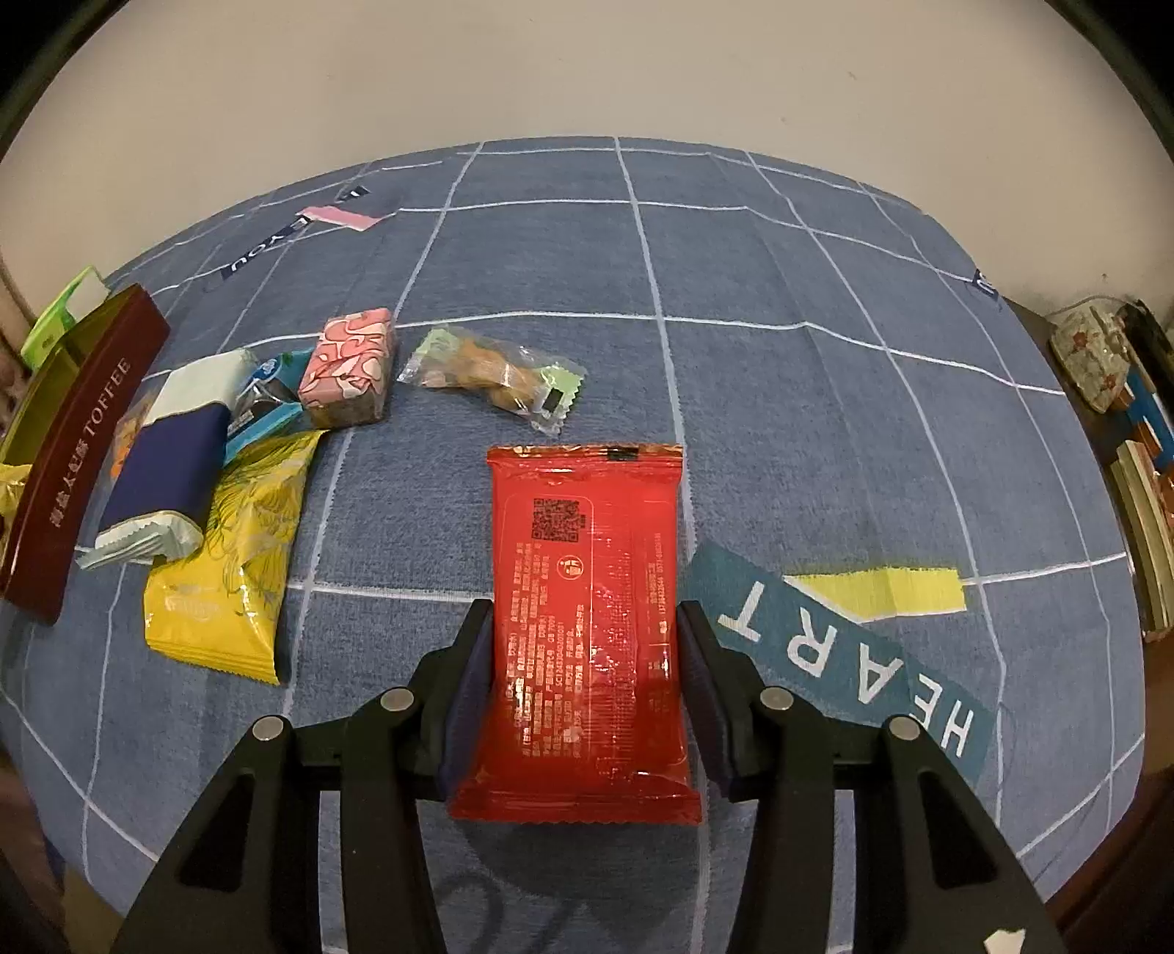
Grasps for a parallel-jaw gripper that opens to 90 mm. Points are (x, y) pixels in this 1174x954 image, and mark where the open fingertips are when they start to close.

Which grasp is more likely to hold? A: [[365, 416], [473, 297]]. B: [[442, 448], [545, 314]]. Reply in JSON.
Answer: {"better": "B", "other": "slips"}

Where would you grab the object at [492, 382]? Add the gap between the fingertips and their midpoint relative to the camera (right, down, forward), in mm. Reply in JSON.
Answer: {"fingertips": [[448, 415], [522, 333]], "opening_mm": 49, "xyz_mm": [-38, -50, 168]}

